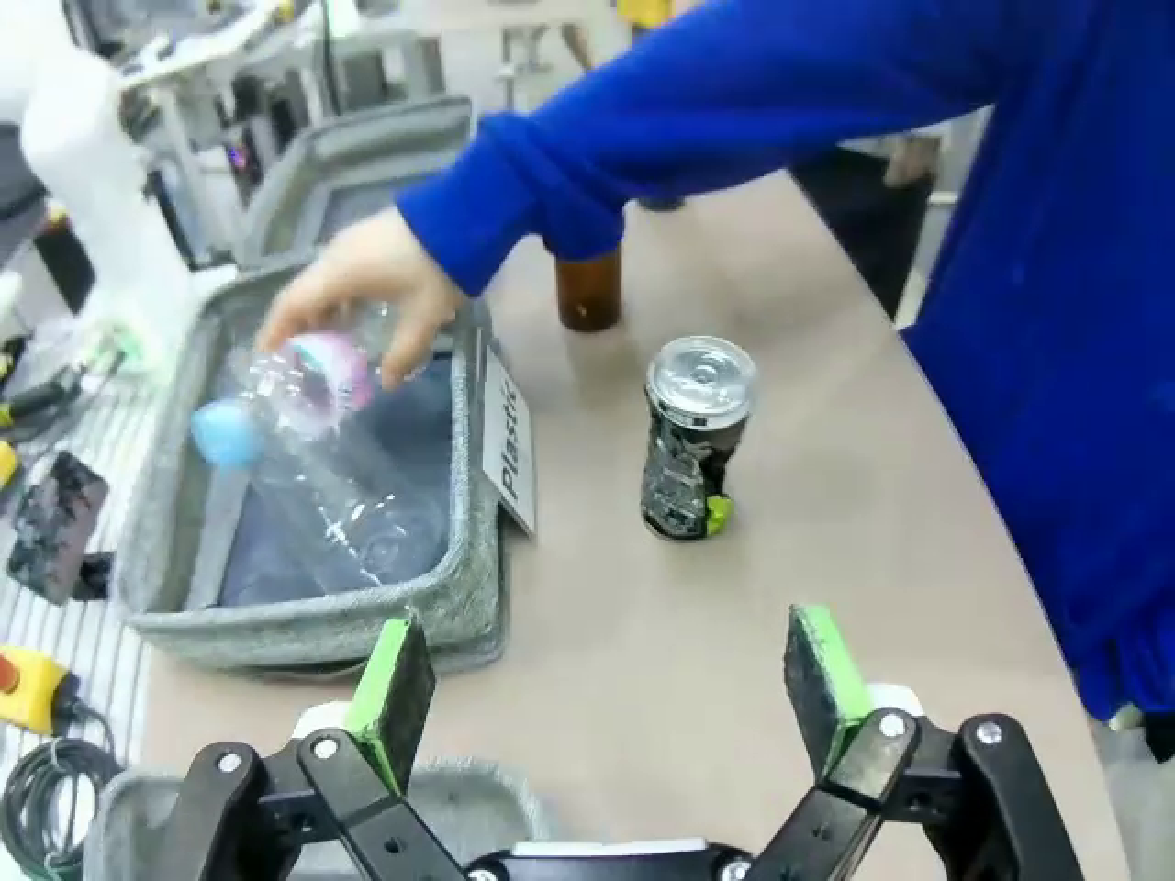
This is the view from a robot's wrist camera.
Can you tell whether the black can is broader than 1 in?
Yep
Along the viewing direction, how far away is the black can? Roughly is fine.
13 in
